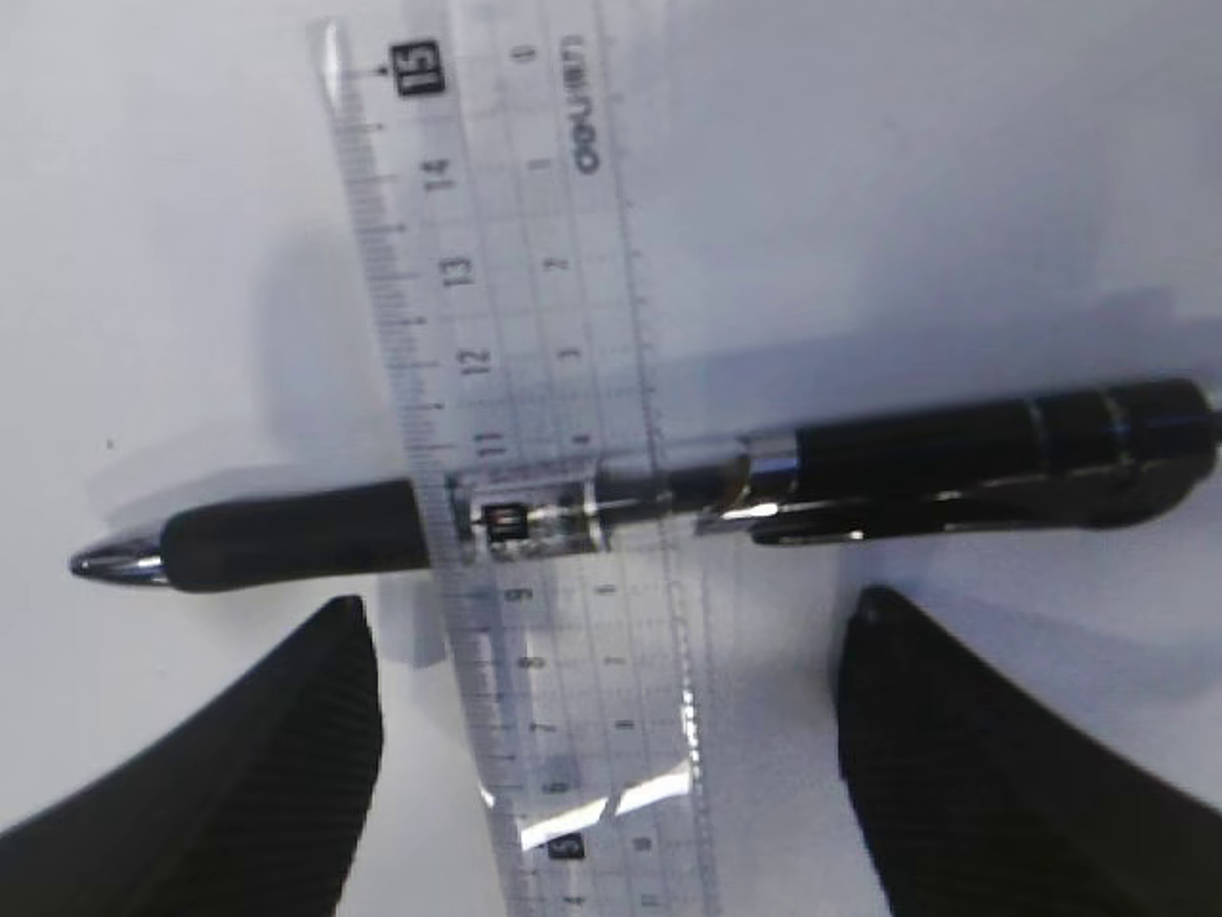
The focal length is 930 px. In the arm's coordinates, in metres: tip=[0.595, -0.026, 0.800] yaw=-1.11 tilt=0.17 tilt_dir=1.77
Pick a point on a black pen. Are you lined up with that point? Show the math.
Black pen: at (802, 480)
Spot straight below the gripper: (606, 618)
Error right in the image: about 0.024 m
Error up in the image: about 0.023 m
Image right, in the arm's axes = (cos(yaw), sin(yaw)) = (cos(-1.11), sin(-1.11)) = (0.445, -0.896)
Image up, in the arm's axes = (-sin(yaw), cos(yaw)) = (0.896, 0.445)
Move = error right * image right + error up * image up = 0.024 * (0.445, -0.896) + 0.023 * (0.896, 0.445) = (0.031, -0.011) m
Target = tip + move = (0.595, -0.026) + (0.031, -0.011) = (0.626, -0.037) m
Distance to move = sqrt(0.031^2 + (-0.011)^2) = 0.033 m
Lined up (within 0.02 m)? 0.033 >= 0.02, so no
